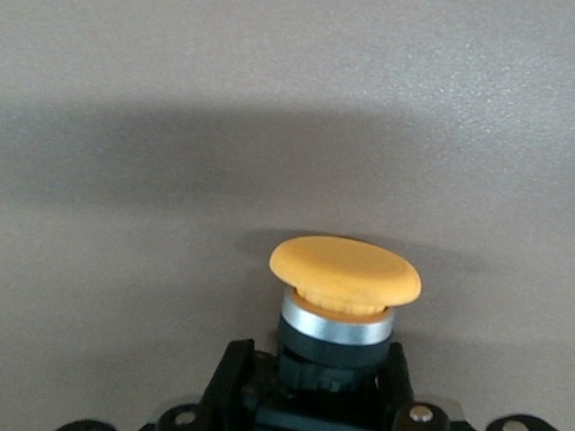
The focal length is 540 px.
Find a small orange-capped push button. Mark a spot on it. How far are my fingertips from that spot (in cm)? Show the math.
Where the fingertips would meet: pixel (315, 370), depth: about 16.4 cm
Small orange-capped push button: pixel (352, 277), depth: about 13.3 cm
Forward = object depth - fingertip depth = 13.3 - 16.4 = -3.1 cm
Right of the fingertips: about 1.1 cm
Down from the fingertips: about -3.4 cm
Distance = sqrt(forward^2 + right^2 + down^2) = sqrt((-3.1)^2 + 1.1^2 + (-3.4)^2) = 4.7 cm
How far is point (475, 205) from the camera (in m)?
0.159
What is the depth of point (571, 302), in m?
0.163
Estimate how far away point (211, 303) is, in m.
0.161
